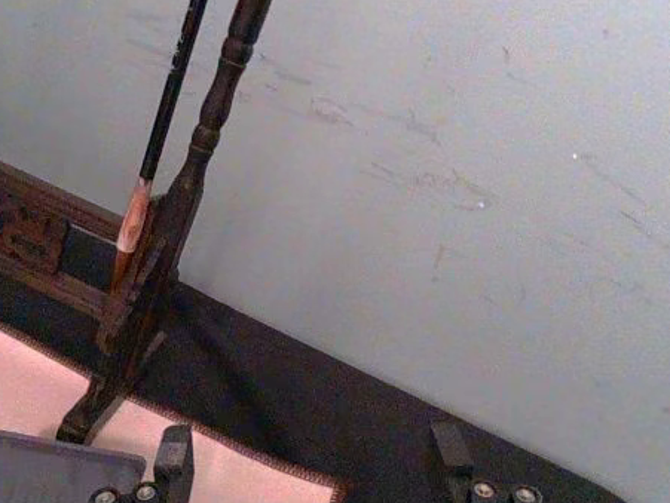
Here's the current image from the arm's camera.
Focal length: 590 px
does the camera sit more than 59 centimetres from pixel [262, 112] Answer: no
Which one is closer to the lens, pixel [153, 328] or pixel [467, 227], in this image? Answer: pixel [153, 328]
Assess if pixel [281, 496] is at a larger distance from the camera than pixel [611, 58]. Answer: no
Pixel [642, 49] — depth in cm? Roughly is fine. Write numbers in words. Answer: thirty-five centimetres
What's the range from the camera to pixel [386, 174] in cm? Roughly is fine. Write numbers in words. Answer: forty-one centimetres
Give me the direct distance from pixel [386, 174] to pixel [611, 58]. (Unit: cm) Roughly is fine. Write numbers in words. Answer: fifteen centimetres
